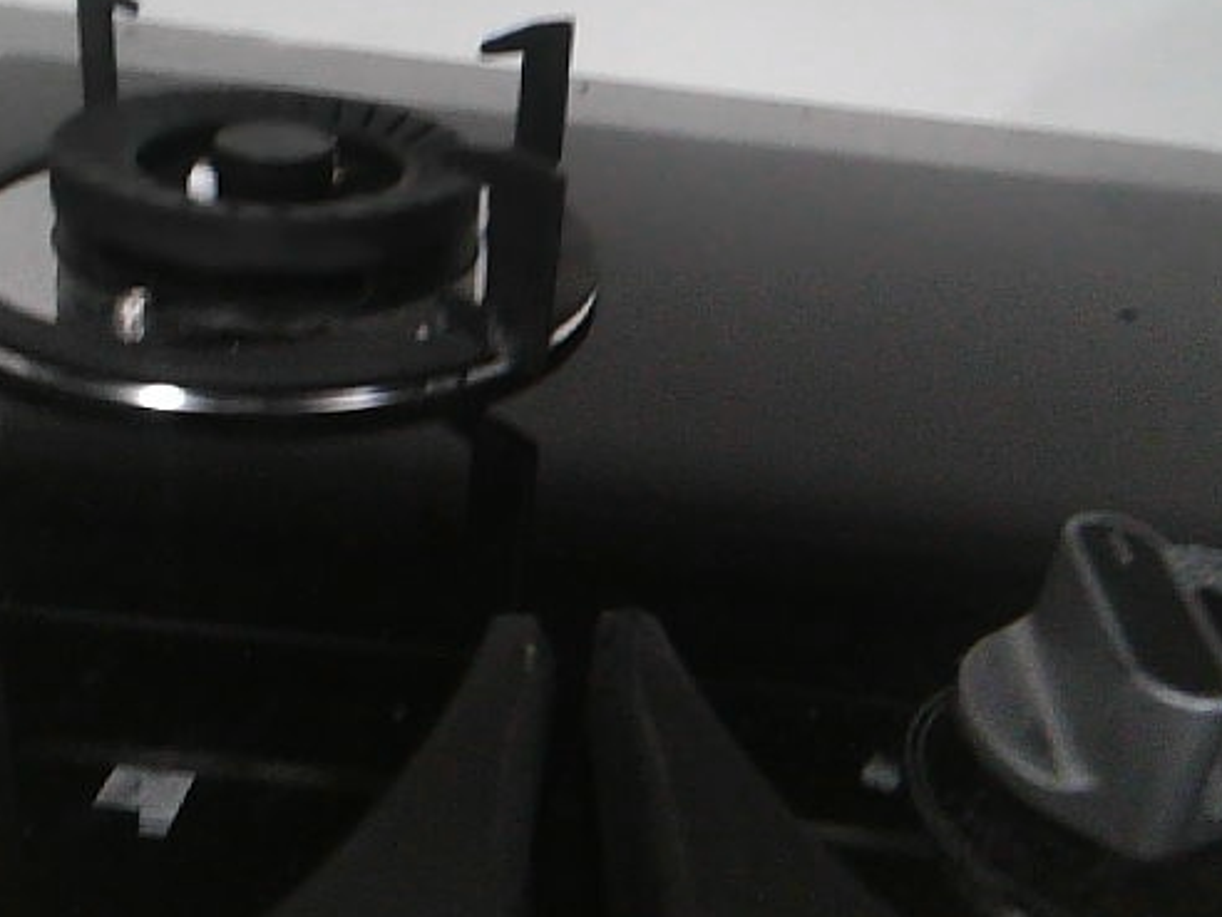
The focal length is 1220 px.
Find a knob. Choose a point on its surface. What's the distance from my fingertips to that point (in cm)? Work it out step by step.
Where the fingertips would meet: pixel (574, 703), depth: about 11.6 cm
Knob: pixel (1099, 704), depth: about 17.0 cm
Ahead = object depth - fingertip depth = 17.0 - 11.6 = 5.4 cm
Right of the fingertips: about 7.2 cm
Down from the fingertips: about 1.5 cm
Straight-line distance = sqrt(ahead^2 + right^2 + down^2) = sqrt(5.4^2 + 7.2^2 + 1.5^2) = 9.1 cm
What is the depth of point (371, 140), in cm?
35.5
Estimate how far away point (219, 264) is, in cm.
28.7
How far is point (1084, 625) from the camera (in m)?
0.18
